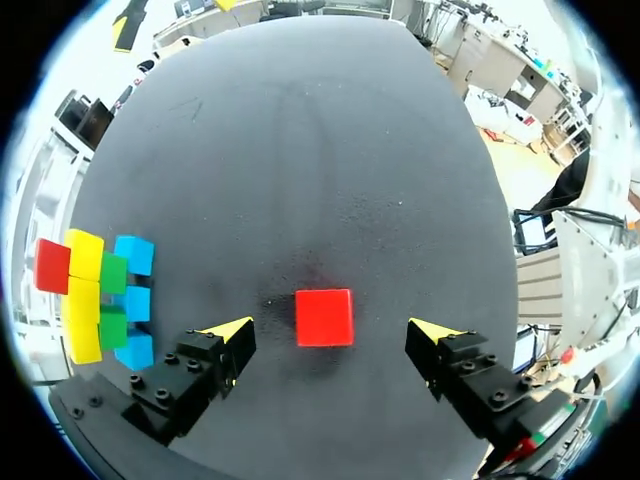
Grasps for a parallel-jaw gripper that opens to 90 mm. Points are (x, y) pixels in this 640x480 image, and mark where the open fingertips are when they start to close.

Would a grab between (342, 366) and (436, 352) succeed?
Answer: No

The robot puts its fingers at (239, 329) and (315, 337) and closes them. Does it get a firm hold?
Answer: No

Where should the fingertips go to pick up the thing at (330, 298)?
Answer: [[284, 314], [365, 312]]

